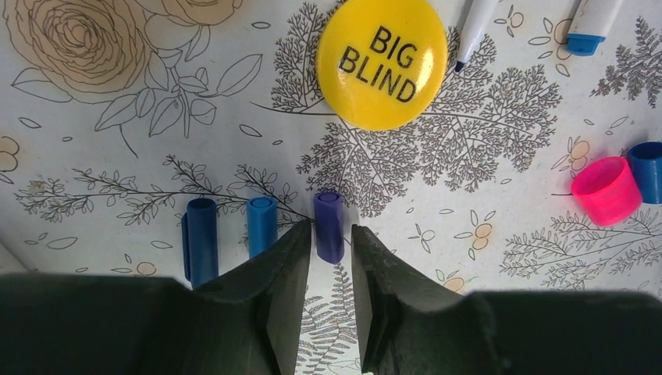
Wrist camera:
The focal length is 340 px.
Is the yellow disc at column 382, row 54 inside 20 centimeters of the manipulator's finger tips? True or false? true
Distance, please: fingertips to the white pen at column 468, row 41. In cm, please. 9 centimeters
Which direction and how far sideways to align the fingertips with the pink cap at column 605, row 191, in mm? right: 134 millimeters
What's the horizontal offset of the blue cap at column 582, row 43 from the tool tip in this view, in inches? right: 4 inches
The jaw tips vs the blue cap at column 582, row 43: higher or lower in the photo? lower
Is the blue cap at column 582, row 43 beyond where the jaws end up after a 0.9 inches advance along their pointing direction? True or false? true
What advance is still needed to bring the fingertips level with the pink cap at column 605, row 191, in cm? 2 centimeters
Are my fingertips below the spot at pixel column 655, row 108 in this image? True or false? true
